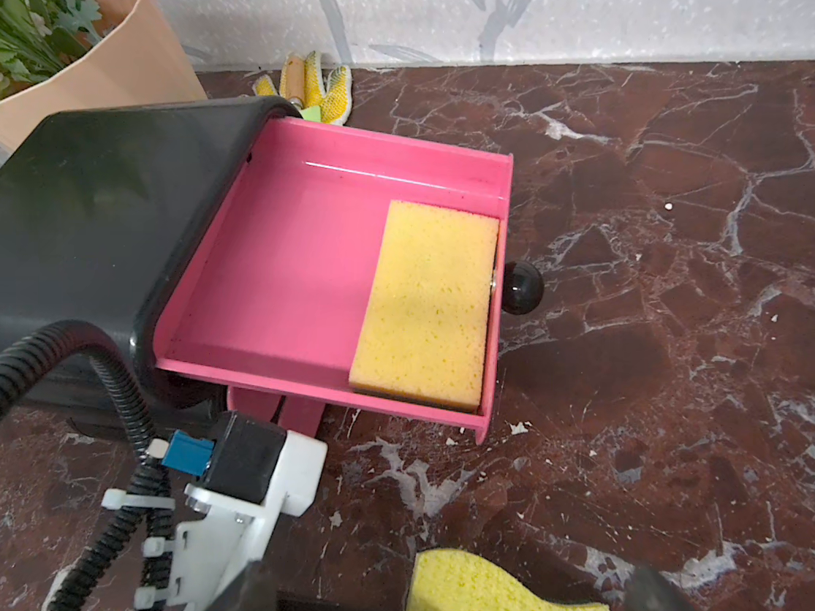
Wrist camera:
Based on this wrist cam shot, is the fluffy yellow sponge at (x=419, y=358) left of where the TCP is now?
yes
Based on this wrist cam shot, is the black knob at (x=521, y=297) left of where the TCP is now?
no
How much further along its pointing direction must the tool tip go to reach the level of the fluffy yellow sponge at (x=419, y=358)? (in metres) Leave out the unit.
0.164
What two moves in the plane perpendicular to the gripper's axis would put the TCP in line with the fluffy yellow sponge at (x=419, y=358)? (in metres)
0.016 to the left / 0.056 down
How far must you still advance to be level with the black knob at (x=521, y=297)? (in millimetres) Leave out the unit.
196
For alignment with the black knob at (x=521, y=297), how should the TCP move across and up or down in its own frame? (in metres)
0.043 to the right / 0.038 down
